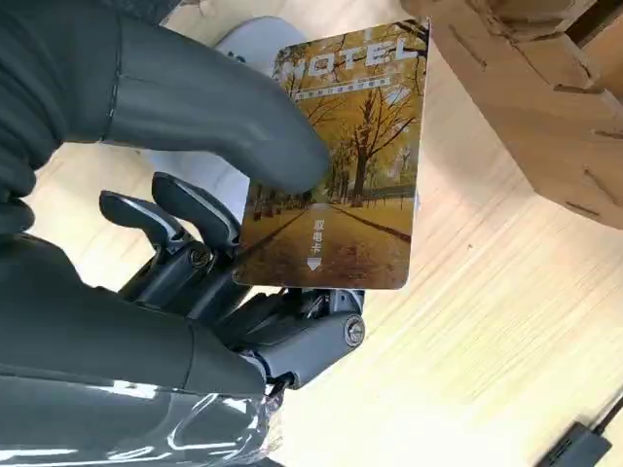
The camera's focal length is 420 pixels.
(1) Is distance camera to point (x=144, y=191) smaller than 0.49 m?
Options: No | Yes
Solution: Yes
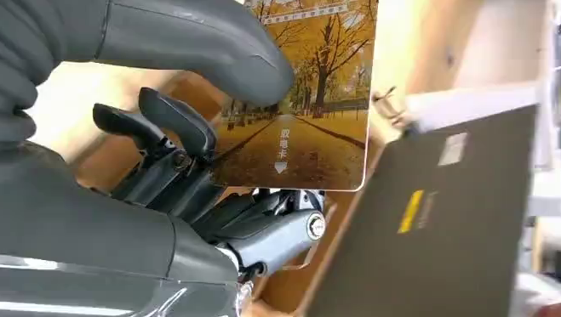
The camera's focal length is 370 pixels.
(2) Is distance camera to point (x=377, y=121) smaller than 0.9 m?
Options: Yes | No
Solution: Yes
